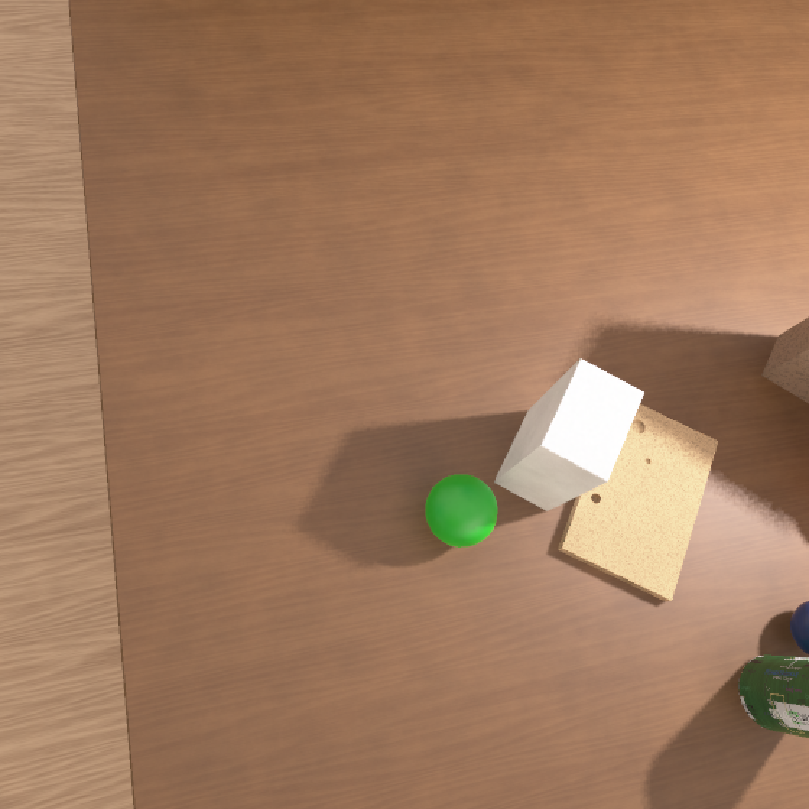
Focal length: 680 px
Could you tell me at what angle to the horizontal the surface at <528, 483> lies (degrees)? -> 90
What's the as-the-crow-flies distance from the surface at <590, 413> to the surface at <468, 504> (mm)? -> 131
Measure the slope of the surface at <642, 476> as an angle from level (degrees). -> 0
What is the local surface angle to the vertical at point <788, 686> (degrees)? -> 0
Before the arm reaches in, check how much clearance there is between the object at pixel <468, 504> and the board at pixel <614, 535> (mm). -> 75
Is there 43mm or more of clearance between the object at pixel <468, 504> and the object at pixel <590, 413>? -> no
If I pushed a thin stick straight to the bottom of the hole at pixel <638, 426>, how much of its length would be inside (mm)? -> 5
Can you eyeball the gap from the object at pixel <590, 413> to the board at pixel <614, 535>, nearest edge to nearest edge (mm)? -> 18
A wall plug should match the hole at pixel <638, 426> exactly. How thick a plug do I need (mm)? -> 15
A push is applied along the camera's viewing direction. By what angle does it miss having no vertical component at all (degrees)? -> 70
